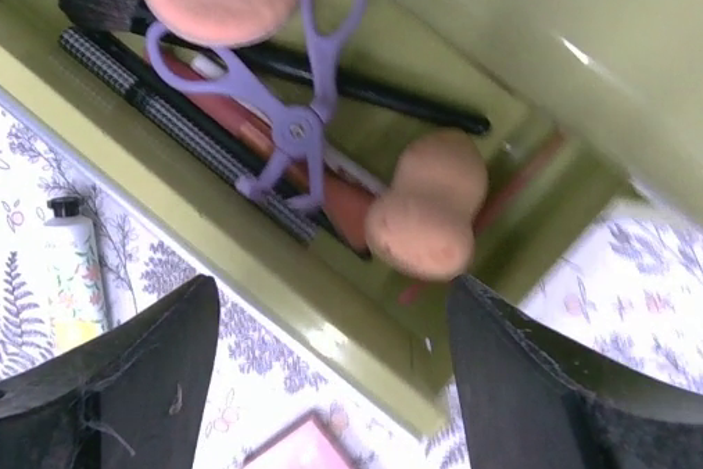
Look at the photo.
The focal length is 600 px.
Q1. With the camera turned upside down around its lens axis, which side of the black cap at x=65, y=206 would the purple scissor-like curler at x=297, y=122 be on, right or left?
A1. left

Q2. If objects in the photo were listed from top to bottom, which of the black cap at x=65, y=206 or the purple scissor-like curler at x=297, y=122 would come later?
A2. the black cap

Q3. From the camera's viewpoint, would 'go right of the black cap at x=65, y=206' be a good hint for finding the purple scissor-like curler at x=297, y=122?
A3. yes

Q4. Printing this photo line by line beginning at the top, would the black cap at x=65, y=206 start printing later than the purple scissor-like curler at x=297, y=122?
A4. yes

